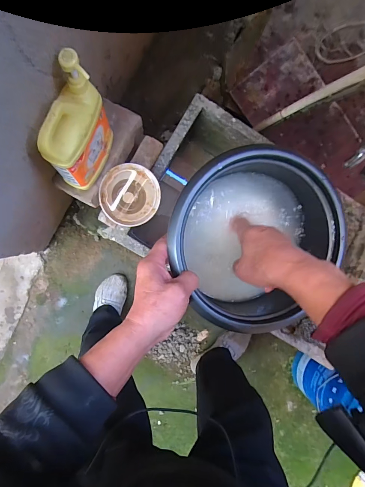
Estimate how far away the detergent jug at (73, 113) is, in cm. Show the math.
Edge pixels: (63, 48), (85, 189)
Physical size ~ 26.3 cm
Size in pixels = sqrt((85 - 63)**2 + (189 - 48)**2) = 143 px
Focal length ~ 300 px
Depth = focal length * physical size / size in pixels = 300 * 26.3 / 143 = 55.2 cm
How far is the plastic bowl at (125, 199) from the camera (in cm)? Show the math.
Edge pixels: (129, 163), (129, 227)
Physical size ~ 15.5 cm
Size in pixels = 227 - 163 = 64 px
Depth = focal length * physical size / size in pixels = 300 * 15.5 / 64 = 72.7 cm
